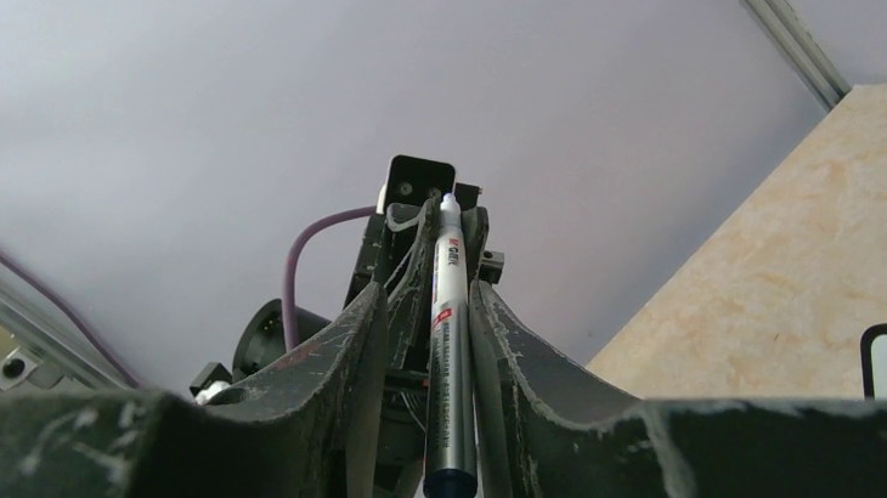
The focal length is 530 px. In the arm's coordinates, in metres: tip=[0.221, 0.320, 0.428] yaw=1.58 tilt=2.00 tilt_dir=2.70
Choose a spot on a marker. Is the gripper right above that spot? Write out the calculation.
Marker: at (448, 293)
Where the gripper would land: (436, 297)
Offset right in the picture ~ 0.004 m
Offset up in the picture ~ -0.002 m
Picture right, in the arm's axes = (cos(yaw), sin(yaw)) = (cos(1.58), sin(1.58)) = (-0.009, 1.000)
Picture up, in the arm's axes = (-sin(yaw), cos(yaw)) = (-1.000, -0.009)
Move = offset right * picture right + offset up * picture up = 0.004 * (-0.009, 1.000) + (-0.002) * (-1.000, -0.009) = (0.002, 0.004) m
Target = tip + move = (0.221, 0.320) + (0.002, 0.004) = (0.223, 0.324) m
Length of the move = sqrt(0.002**2 + 0.004**2) = 0.004 m
Lined up (within 0.02 m)? 0.004 < 0.02, so yes
